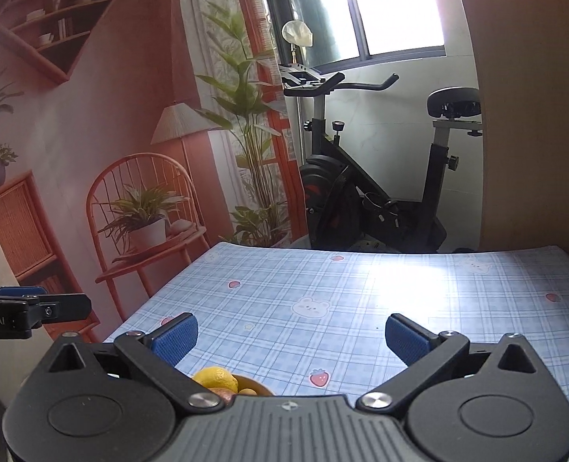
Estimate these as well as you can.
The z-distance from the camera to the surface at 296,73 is 123.0 cm.
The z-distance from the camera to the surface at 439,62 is 97.0 cm.
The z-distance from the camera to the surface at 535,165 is 43.4 cm.
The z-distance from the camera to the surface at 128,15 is 71.8 cm.
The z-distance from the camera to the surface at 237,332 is 45.9 cm.
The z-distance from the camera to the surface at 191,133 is 99.2 cm.
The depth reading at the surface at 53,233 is 73.2 cm.
